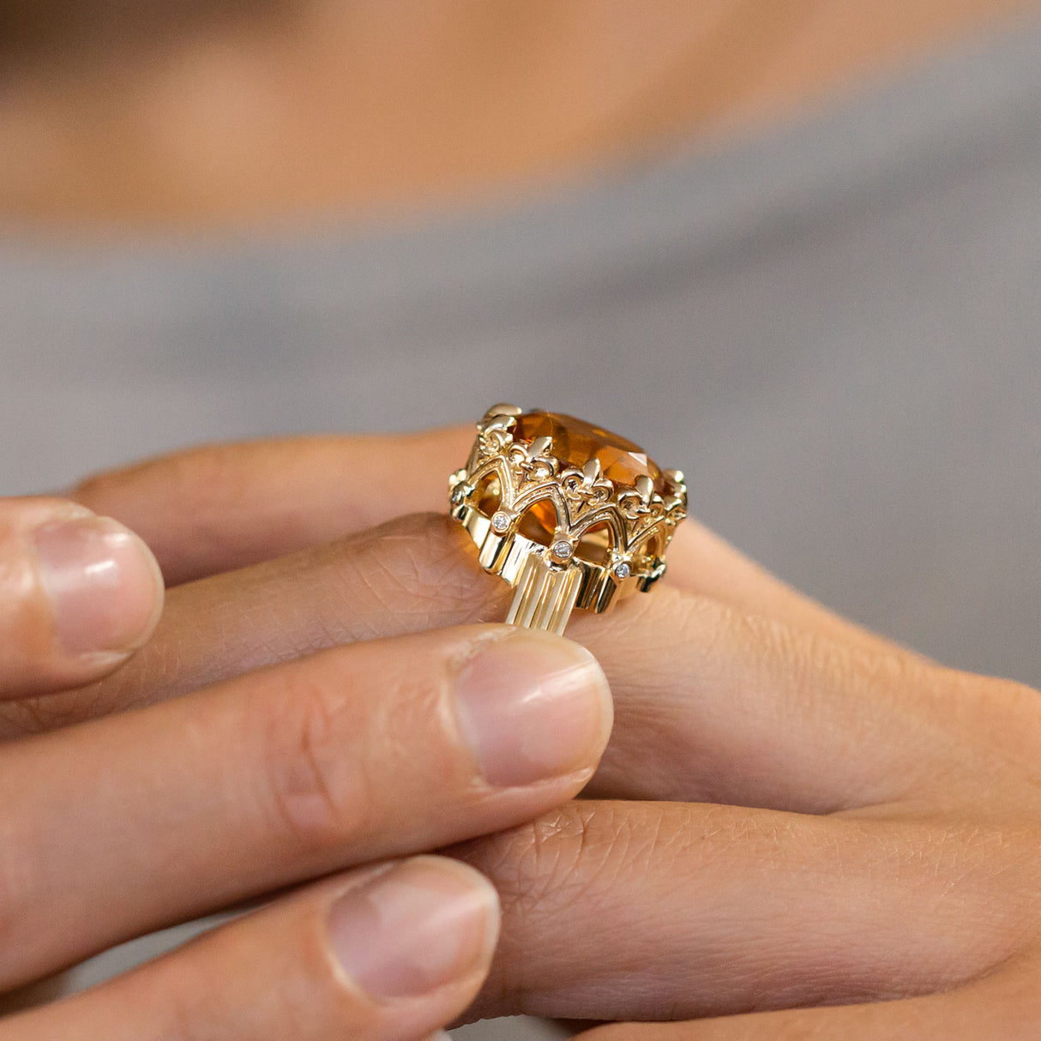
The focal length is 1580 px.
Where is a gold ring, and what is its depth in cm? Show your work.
Pixel: (565, 514)
Opposite edges: (470, 455), (663, 574)
Apparent size = sqrt((663 - 470)**2 + (574 - 455)**2) = 227 px
Actual size ~ 1.9 cm
Depth = focal length * actual size / apparent size = 1580 * 1.9 / 227 = 13.2 cm
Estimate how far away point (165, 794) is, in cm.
11.6
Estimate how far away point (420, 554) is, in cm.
13.7
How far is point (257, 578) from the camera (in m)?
0.138
